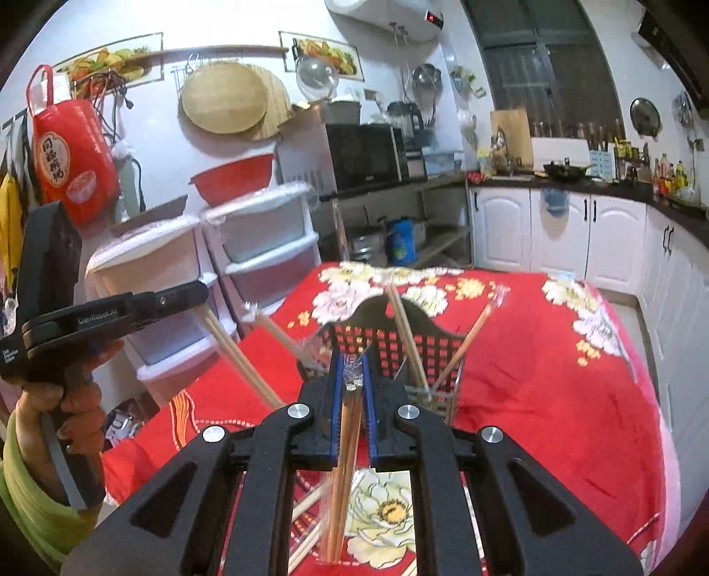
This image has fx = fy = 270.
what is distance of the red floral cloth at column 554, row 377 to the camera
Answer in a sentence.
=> The picture puts the red floral cloth at column 554, row 377 at a depth of 11.4 inches.
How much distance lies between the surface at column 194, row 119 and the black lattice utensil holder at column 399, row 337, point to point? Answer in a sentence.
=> The Euclidean distance from the surface at column 194, row 119 to the black lattice utensil holder at column 399, row 337 measures 40.5 inches.
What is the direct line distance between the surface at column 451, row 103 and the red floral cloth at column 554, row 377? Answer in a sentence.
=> The vector from the surface at column 451, row 103 to the red floral cloth at column 554, row 377 has a length of 81.1 inches.
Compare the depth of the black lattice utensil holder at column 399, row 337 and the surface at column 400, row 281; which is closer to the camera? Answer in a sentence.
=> Of the black lattice utensil holder at column 399, row 337 and the surface at column 400, row 281, the camera is closer to the black lattice utensil holder at column 399, row 337.
